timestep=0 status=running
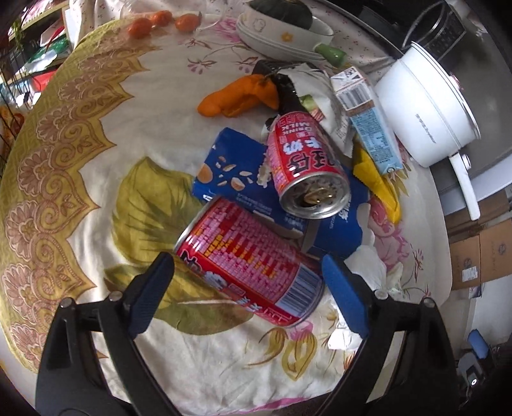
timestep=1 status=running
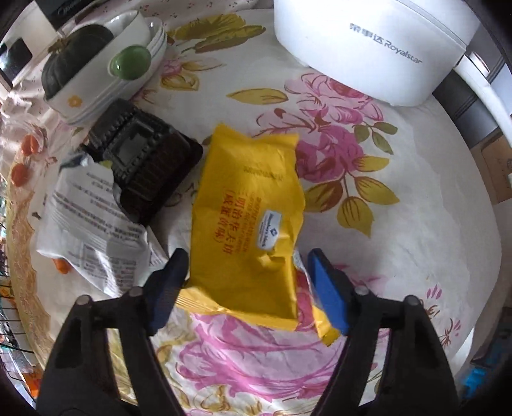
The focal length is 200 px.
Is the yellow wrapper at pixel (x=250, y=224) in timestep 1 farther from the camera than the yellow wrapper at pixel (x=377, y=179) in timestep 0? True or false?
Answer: False.
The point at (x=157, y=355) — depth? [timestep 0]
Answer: ~3.9 inches.
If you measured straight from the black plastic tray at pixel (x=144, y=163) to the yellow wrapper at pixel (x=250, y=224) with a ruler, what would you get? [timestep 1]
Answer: ~2.8 inches.
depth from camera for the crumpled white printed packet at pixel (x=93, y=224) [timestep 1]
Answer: ~3.0 inches.
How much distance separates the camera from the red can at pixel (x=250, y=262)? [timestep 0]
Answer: ~3.7 inches.
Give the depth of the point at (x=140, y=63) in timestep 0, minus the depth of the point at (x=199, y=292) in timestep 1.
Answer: 3.6 inches.
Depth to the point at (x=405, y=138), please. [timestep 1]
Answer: ~5.5 inches.
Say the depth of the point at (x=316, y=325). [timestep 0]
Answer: ~5.5 inches.
